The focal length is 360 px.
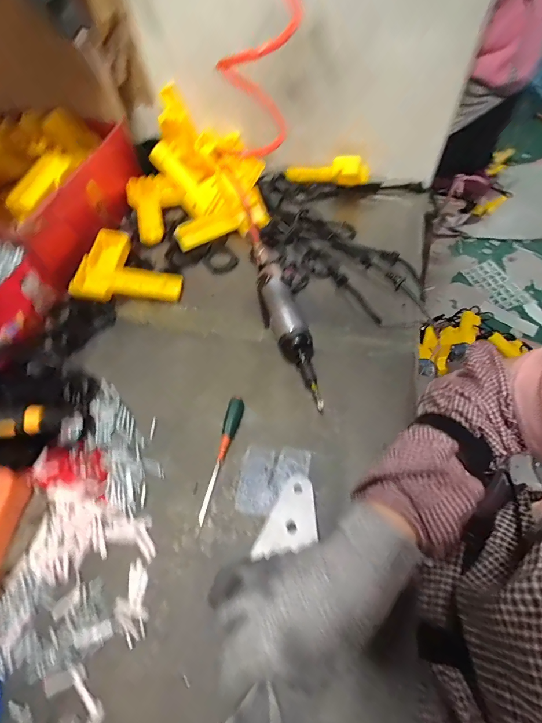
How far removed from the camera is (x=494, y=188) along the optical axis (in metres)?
1.707

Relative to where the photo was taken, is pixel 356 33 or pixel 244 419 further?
pixel 356 33

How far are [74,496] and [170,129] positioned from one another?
0.588 m

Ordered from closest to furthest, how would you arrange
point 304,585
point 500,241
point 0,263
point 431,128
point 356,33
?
point 304,585, point 0,263, point 356,33, point 431,128, point 500,241

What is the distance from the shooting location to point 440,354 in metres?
1.016

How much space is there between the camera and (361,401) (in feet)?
1.377

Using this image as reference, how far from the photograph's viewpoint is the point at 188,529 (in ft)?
1.157

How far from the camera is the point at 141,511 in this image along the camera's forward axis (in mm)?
361

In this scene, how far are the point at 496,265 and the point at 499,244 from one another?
0.129m

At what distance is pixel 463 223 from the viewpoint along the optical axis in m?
1.563

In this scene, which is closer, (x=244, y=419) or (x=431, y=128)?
(x=244, y=419)

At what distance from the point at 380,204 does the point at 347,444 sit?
452 millimetres

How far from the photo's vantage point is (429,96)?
76.0cm

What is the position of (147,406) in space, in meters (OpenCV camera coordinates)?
(-0.146, 0.053, 0.423)

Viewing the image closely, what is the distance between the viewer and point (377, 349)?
0.451m

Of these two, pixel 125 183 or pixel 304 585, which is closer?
pixel 304 585

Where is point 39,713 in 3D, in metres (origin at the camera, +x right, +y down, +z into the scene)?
(-0.182, 0.277, 0.282)

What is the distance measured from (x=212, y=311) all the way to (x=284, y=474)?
0.248 metres

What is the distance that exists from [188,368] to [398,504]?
0.940ft

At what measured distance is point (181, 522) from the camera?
1.168 feet

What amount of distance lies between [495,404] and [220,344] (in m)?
0.311

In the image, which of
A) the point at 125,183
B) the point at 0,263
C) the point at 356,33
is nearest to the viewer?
the point at 0,263

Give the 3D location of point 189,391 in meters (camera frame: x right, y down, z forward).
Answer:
(-0.099, 0.036, 0.433)
